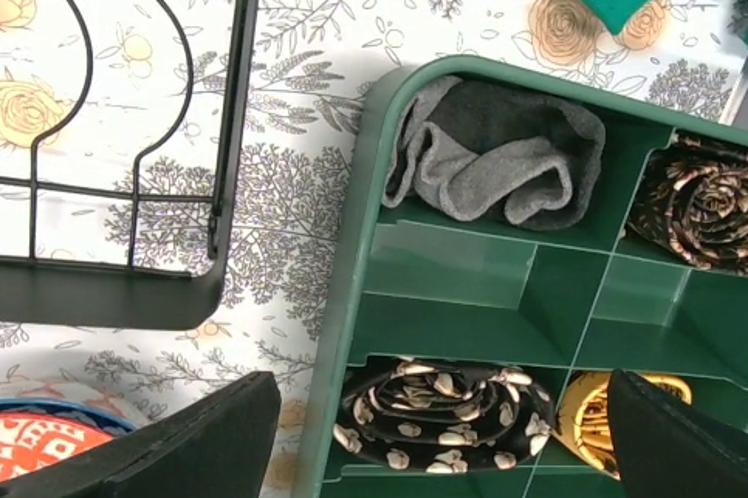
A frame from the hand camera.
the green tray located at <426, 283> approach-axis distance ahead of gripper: 5.4 in
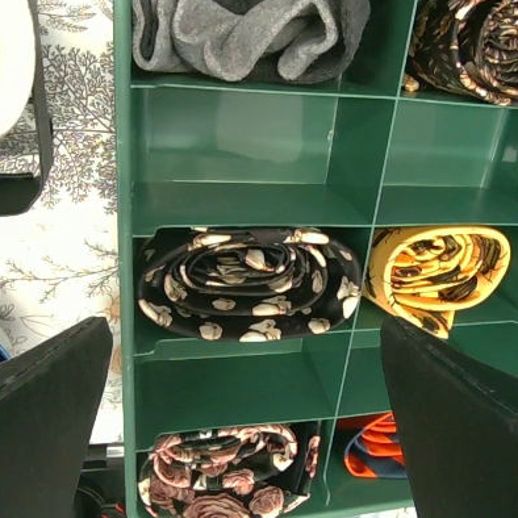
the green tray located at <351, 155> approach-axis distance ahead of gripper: 5.3 in
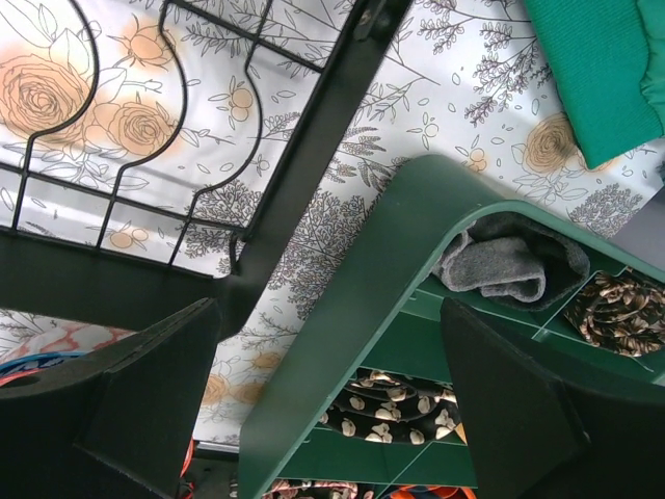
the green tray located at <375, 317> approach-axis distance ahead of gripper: 0.9 in
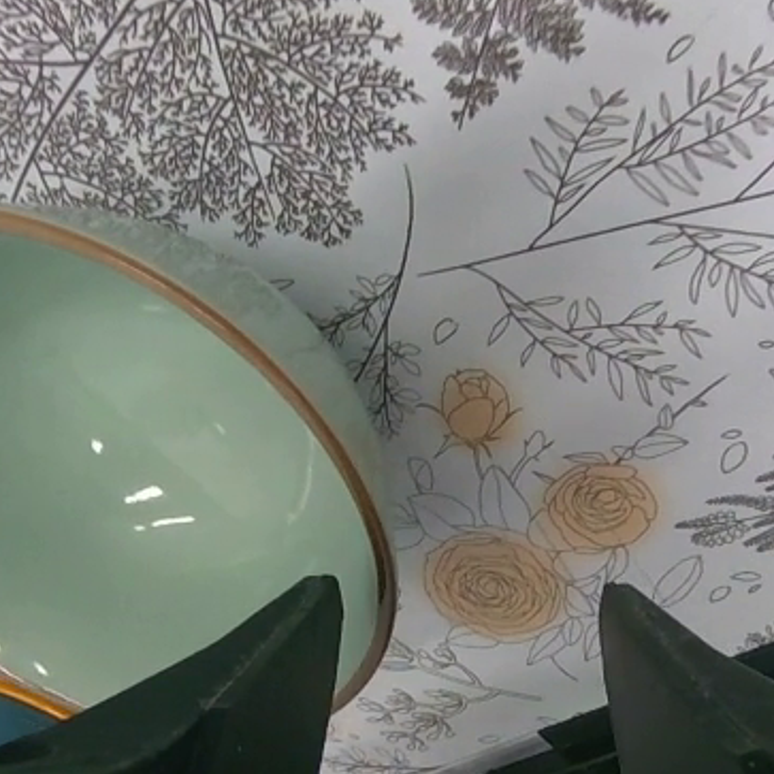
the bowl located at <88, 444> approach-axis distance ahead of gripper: 2.0 in
